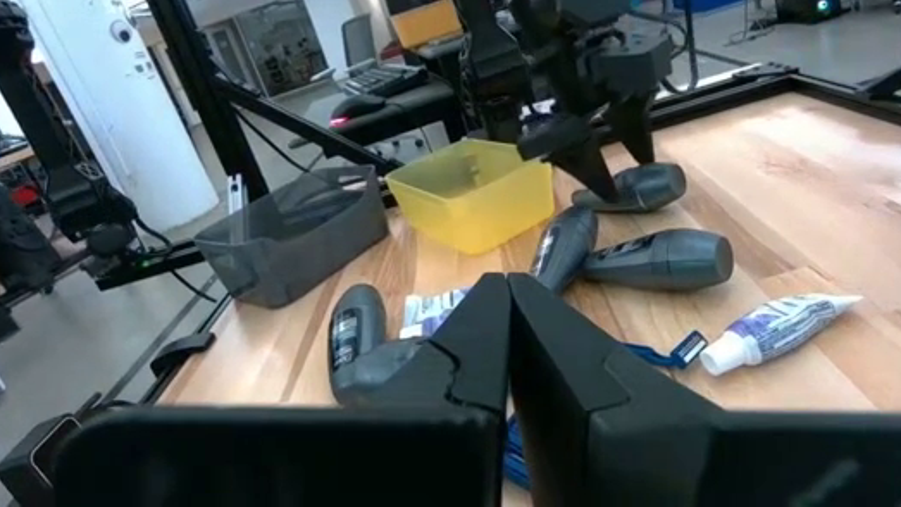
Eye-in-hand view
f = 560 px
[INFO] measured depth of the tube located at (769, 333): 31cm.
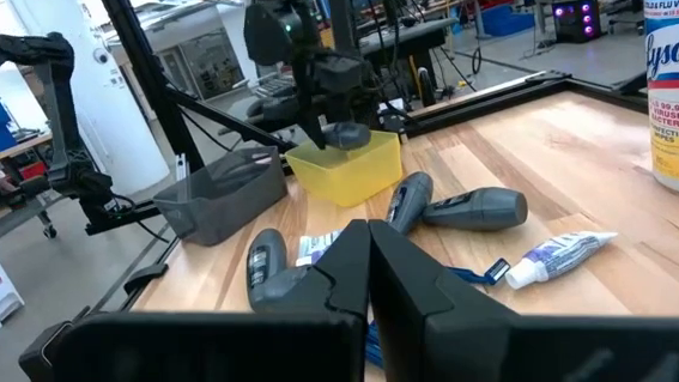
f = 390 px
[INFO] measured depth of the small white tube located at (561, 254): 32cm.
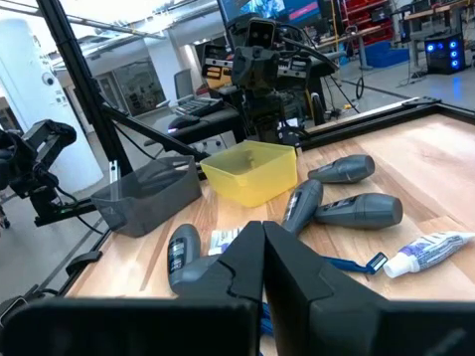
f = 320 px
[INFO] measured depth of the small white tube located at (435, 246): 32cm.
